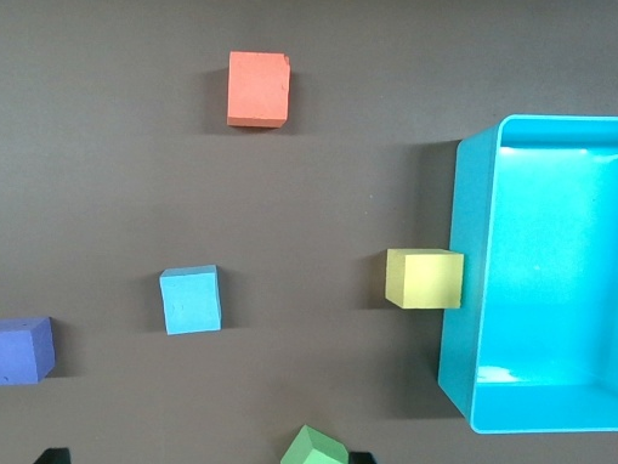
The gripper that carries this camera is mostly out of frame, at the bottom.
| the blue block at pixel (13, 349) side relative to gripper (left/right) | left |
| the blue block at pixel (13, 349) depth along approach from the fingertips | 13.1 inches |
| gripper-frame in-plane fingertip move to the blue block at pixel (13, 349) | left: 9.1 inches / down: 1.6 inches |
